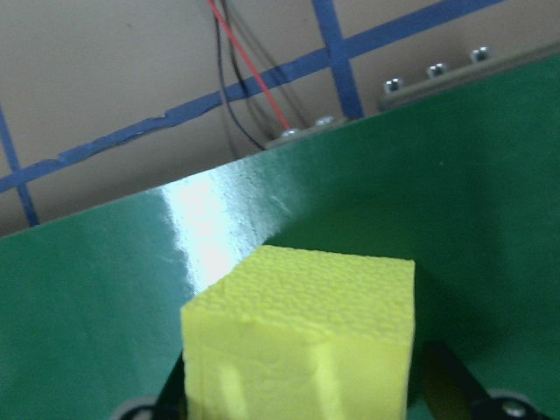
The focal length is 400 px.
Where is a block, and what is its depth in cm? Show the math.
Location: (302, 332)
Edges: (182, 332), (414, 332)
Size in the image = 414 - 182 = 232 px
Actual size: about 6.3 cm
Distance from the camera = focal length * actual size / size in the image = 400 * 6.3 / 232 = 10.9 cm
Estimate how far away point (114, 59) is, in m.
0.243
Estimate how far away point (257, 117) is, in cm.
22.1
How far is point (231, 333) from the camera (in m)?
0.111
